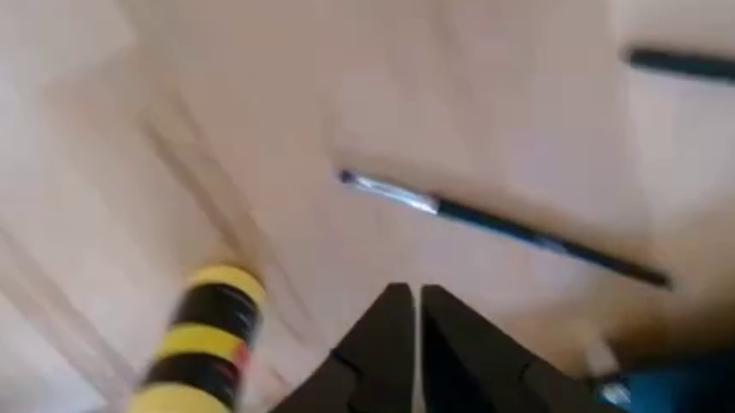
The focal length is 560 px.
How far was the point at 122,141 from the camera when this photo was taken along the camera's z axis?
20.1cm

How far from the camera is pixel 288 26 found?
0.178 metres

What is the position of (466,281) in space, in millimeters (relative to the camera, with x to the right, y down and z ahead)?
(41, 31, 231)

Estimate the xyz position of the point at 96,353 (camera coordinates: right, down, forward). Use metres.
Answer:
(-0.127, 0.069, 0.259)

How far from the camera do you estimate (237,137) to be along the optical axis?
0.654 feet

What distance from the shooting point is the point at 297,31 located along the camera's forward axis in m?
0.179

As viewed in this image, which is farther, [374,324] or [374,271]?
[374,271]

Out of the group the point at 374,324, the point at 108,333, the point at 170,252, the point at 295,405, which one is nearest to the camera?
the point at 295,405

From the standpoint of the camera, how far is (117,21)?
17.9 cm

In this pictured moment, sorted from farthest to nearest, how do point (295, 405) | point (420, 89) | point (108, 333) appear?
point (108, 333) → point (420, 89) → point (295, 405)

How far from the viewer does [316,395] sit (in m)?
0.063

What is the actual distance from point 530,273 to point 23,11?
20.5 centimetres

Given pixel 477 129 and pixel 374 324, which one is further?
pixel 477 129

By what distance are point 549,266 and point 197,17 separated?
161mm

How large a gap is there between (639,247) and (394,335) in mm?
174

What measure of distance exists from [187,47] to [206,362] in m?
0.103

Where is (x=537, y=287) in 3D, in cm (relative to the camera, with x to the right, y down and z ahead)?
(7.1, 3.4, 23.2)

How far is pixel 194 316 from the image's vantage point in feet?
0.650

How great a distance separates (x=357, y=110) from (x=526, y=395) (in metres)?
0.142

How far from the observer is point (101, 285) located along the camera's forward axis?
23.7cm

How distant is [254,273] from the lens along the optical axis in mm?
232

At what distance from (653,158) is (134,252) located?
0.204 metres
